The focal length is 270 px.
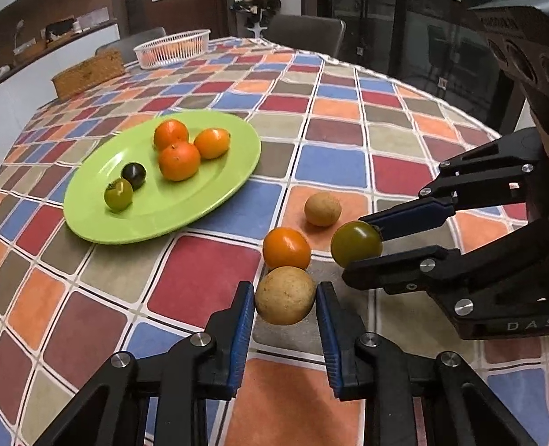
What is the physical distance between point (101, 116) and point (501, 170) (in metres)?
0.596

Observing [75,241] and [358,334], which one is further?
[75,241]

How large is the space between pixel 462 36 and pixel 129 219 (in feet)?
4.790

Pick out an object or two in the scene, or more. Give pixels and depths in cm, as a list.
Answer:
- wicker box (88,74): 61.8 cm
- green plate (209,203): 20.3 cm
- green tomato (356,243): 13.9 cm
- small tan fruit (322,209): 19.4 cm
- larger tan fruit (286,294): 11.7 cm
- white plastic basket (172,48): 66.4 cm

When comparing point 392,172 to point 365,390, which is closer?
point 365,390

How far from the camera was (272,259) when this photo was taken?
0.162 m

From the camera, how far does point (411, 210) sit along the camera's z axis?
0.134 m

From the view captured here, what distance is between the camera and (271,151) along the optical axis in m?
0.285

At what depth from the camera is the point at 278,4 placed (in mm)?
1621

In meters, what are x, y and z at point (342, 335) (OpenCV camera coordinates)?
(0.023, 0.038, 0.083)

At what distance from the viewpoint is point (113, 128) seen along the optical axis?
0.375 metres

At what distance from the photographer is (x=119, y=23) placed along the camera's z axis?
4.261 ft

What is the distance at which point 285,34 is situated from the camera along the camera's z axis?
28.59 inches

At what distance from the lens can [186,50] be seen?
0.687 meters

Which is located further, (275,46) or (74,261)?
(275,46)

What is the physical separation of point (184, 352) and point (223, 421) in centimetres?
8.0

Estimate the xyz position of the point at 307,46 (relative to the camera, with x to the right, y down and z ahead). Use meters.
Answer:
(0.092, -0.510, 0.661)

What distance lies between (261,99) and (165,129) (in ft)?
0.627
